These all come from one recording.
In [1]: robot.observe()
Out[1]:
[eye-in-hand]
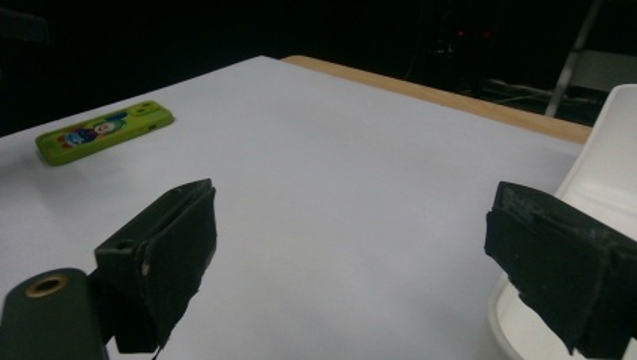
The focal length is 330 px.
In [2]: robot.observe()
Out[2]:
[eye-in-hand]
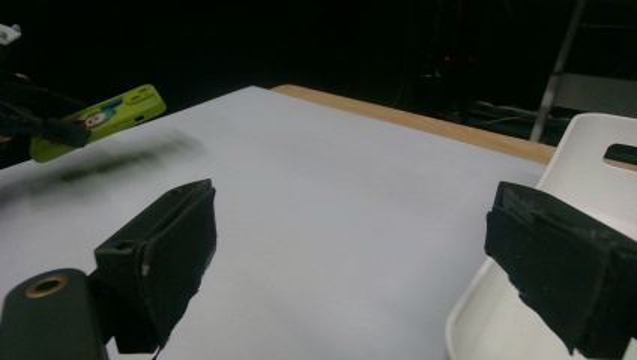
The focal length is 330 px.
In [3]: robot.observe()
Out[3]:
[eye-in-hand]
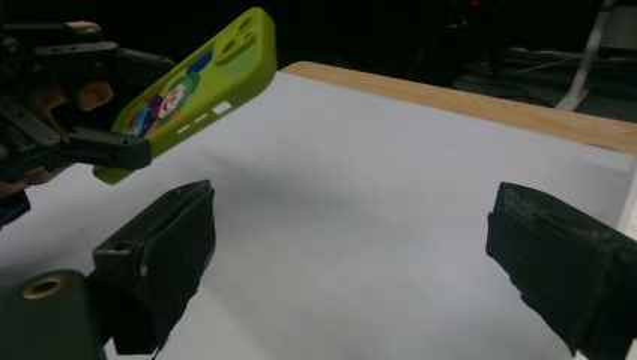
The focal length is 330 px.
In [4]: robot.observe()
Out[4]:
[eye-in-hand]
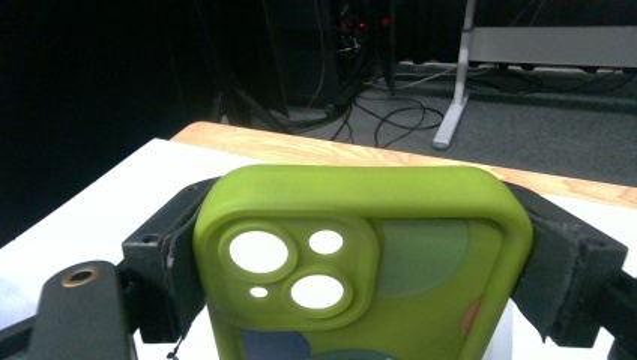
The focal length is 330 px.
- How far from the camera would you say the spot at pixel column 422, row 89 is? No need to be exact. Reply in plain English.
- About 1.88 meters from the camera.
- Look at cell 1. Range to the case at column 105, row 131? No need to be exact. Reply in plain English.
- About 0.41 meters from the camera.
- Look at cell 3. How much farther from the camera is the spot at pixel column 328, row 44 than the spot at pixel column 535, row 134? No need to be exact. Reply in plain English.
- About 1.19 meters further away.
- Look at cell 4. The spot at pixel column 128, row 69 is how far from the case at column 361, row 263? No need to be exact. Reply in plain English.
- roughly 1.35 meters
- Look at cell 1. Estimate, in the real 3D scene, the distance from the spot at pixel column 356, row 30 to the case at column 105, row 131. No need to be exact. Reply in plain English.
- Around 1.35 meters.
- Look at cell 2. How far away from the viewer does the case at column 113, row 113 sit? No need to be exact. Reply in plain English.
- Approximately 0.40 meters.
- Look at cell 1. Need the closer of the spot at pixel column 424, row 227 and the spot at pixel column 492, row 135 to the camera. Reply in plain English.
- It looks like the spot at pixel column 424, row 227 is nearer.
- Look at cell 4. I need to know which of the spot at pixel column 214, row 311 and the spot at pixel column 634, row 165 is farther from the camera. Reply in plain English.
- The spot at pixel column 634, row 165 is the farther one.
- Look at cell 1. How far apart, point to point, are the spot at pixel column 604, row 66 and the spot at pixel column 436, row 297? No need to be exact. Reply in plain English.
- Roughly 1.63 meters in a straight line.
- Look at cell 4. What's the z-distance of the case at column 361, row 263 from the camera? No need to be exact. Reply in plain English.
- Depth: 0.07 meters.
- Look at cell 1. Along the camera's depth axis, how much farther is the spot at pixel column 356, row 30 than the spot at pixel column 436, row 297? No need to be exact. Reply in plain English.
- About 1.29 meters.
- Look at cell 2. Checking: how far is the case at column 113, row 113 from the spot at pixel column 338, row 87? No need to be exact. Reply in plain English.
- Best guess: 1.40 meters.
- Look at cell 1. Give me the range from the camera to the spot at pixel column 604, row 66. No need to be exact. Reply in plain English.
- I'd estimate 1.31 meters.
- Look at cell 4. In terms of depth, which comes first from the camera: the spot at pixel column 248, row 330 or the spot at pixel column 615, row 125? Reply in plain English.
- That's the spot at pixel column 248, row 330.
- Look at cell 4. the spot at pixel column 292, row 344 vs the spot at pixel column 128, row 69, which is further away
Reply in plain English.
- Looks like the spot at pixel column 128, row 69.
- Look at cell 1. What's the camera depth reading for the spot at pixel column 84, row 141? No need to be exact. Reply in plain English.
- 0.39 meters or so.
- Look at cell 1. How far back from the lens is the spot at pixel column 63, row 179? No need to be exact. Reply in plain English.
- It's 0.35 meters away.
